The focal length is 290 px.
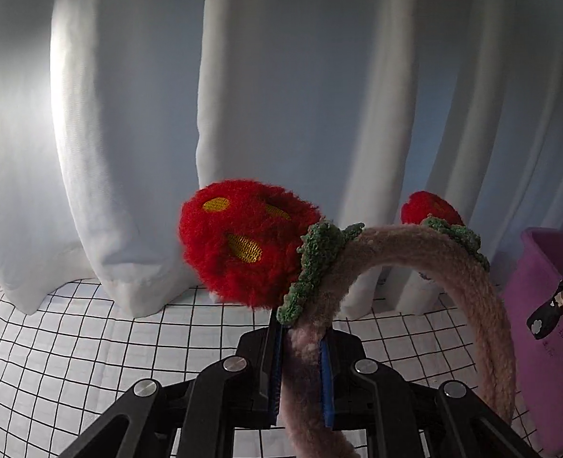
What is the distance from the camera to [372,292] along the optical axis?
1.286 ft

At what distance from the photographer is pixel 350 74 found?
0.957 ft

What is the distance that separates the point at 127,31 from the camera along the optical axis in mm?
204

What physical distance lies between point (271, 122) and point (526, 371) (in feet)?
1.635

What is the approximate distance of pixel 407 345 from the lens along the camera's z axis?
0.380 meters

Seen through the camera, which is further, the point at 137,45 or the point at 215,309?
the point at 215,309

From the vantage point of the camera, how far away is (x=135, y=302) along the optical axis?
377mm

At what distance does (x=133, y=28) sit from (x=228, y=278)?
26.8 cm

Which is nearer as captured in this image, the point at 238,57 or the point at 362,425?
the point at 362,425

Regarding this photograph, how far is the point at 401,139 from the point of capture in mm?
252

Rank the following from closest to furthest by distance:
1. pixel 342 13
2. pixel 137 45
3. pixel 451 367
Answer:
pixel 137 45 < pixel 342 13 < pixel 451 367

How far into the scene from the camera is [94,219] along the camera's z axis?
0.988 ft

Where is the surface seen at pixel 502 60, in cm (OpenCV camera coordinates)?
(22.0, -17.5, 19.4)

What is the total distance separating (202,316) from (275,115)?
0.972 feet

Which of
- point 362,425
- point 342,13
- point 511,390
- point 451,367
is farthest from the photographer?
point 451,367

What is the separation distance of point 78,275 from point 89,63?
37.8cm

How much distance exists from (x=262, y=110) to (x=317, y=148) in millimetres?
97

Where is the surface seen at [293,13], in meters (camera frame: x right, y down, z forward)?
(0.008, -0.216, 0.234)

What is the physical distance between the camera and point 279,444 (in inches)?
10.40

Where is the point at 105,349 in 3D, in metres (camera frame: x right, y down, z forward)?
(-0.256, 0.169, 0.337)

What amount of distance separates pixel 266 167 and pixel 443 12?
275 millimetres

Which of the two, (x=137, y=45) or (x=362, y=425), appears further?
(x=137, y=45)

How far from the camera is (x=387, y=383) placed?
67 millimetres
